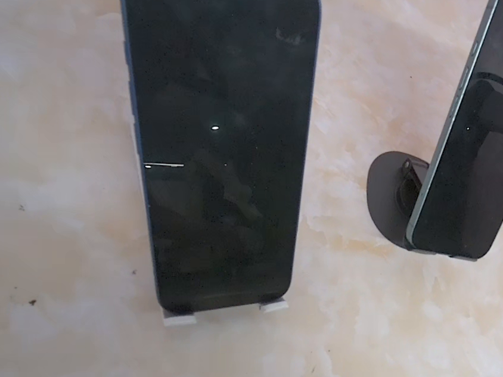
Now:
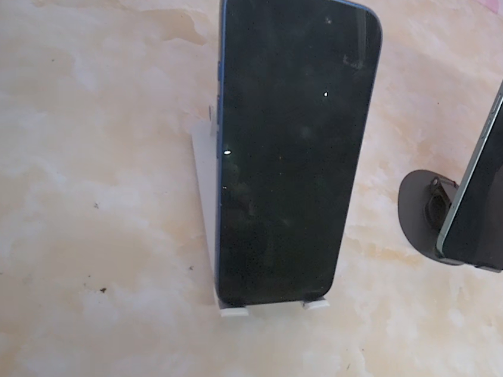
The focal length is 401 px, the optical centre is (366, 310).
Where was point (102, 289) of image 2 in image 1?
[31, 302]
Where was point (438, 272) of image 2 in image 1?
[412, 262]
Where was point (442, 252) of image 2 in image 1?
[412, 242]
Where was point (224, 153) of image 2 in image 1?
[142, 147]
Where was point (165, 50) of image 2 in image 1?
[98, 27]
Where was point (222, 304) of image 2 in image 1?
[166, 312]
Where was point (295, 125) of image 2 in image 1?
[226, 112]
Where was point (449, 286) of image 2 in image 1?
[423, 276]
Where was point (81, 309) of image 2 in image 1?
[8, 325]
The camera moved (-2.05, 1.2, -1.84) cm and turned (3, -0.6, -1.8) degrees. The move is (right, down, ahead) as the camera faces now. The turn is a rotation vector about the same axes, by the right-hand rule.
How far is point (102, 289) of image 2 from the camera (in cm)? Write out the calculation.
In image 1: (31, 302)
Lens distortion: small
Corrected for the turn = (31, 302) rotated by (-3, 0.6, 1.8) degrees = (38, 313)
Parallax in x = 38 - 102 = -64 px
Pixels from centre = 38 - 366 = -328 px
Depth = (focal length * move right - pixels from centre * move ahead) / parallax = (401 * (-2.05) - (-328) * (-1.84)) / (-64) = (-822.05 - 603.52) / (-64) = -1425.57 / (-64) = 22.3 cm
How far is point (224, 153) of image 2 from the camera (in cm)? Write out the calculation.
In image 1: (142, 147)
Lens distortion: small, but non-square pixels can throw off triangulation
Depth by eye ≈ 18.2 cm
